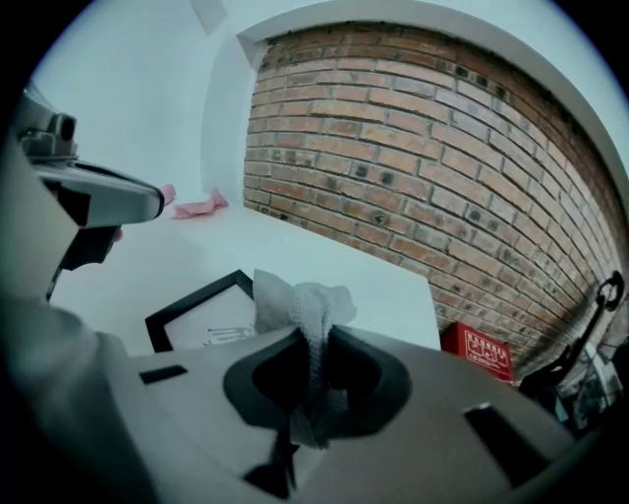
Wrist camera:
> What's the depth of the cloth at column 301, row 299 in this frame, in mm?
92mm
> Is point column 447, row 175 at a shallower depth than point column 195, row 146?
Yes
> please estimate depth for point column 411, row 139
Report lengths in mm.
313mm
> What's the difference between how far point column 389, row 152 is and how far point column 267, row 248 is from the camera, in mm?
121mm
